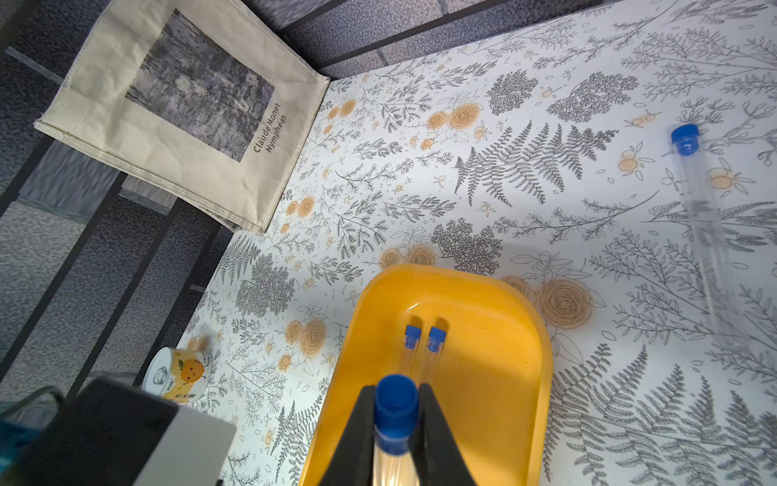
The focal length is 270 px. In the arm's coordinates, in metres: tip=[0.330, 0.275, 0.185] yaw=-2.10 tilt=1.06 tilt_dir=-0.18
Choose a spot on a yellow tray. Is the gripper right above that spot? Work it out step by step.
Yellow tray: at (495, 368)
Going straight down, the gripper lands at: (393, 400)
Offset right in the image ~ 0.000 m
Offset up in the image ~ 0.024 m
Image right, in the arm's axes = (cos(yaw), sin(yaw)) = (cos(-2.10), sin(-2.10)) = (-0.505, -0.863)
Image up, in the arm's axes = (-sin(yaw), cos(yaw)) = (0.863, -0.505)
Move = offset right * image right + offset up * image up = 0.000 * (-0.505, -0.863) + 0.024 * (0.863, -0.505) = (0.021, -0.012) m
Target = tip + move = (0.330, 0.275) + (0.021, -0.012) = (0.351, 0.263) m
Length of the move = sqrt(0.021**2 + (-0.012)**2) = 0.024 m
Lined up (within 0.02 m)? 0.024 >= 0.02, so no
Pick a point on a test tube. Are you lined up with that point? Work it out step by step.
Test tube: at (435, 341)
Going straight down, the gripper lands at: (393, 400)
Offset right in the image ~ -0.047 m (measured in the arm's xy plane; from this camera angle, the point appears right of the landing spot)
Offset up in the image ~ 0.048 m
Image right, in the arm's axes = (cos(yaw), sin(yaw)) = (cos(-2.10), sin(-2.10)) = (-0.505, -0.863)
Image up, in the arm's axes = (-sin(yaw), cos(yaw)) = (0.863, -0.505)
Move = offset right * image right + offset up * image up = -0.047 * (-0.505, -0.863) + 0.048 * (0.863, -0.505) = (0.065, 0.016) m
Target = tip + move = (0.330, 0.275) + (0.065, 0.016) = (0.395, 0.291) m
Length of the move = sqrt(0.065**2 + 0.016**2) = 0.067 m
Lined up (within 0.02 m)? 0.067 >= 0.02, so no
